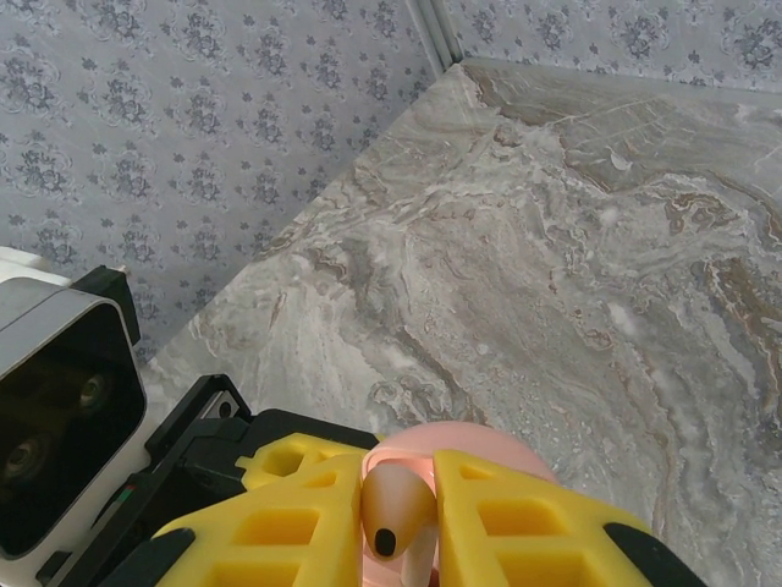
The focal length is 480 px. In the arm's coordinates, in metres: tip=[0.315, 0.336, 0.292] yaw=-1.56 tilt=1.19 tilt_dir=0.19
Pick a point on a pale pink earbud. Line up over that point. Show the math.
Pale pink earbud: pixel (392, 514)
Going straight down, the gripper lands at: (398, 474)
Error right in the picture ~ 0.003 m
Error up in the picture ~ -0.010 m
Picture right, in the arm's axes = (cos(yaw), sin(yaw)) = (cos(-1.56), sin(-1.56)) = (0.011, -1.000)
Picture up, in the arm's axes = (-sin(yaw), cos(yaw)) = (1.000, 0.011)
Move = error right * picture right + error up * picture up = 0.003 * (0.011, -1.000) + (-0.010) * (1.000, 0.011) = (-0.010, -0.003) m
Target = tip + move = (0.315, 0.336) + (-0.010, -0.003) = (0.305, 0.333) m
Distance to move = sqrt((-0.010)**2 + (-0.003)**2) = 0.010 m
Lined up before moving (within 0.02 m)? 0.010 < 0.02, so yes
